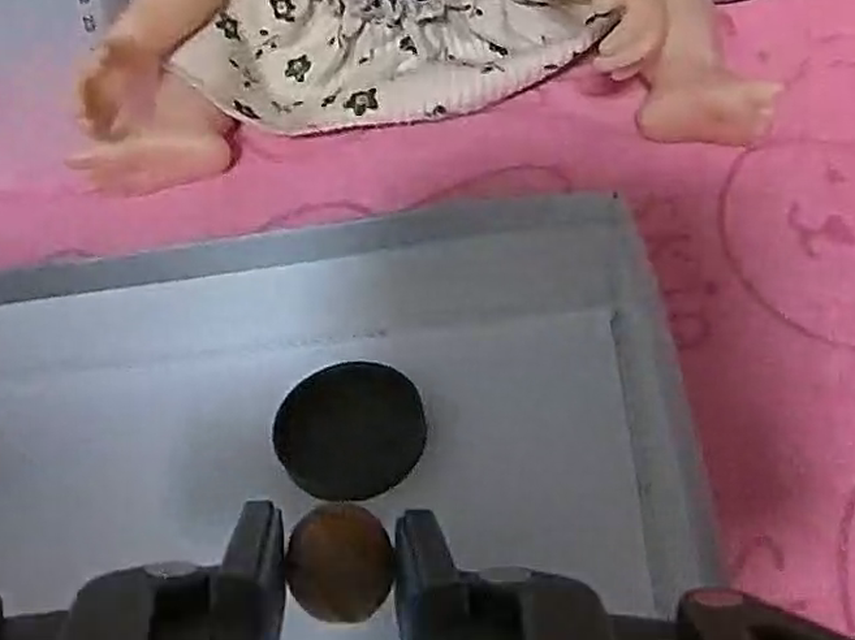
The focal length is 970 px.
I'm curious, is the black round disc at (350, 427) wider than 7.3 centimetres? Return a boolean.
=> False
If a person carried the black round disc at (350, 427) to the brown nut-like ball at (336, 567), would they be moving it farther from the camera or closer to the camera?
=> Closer.
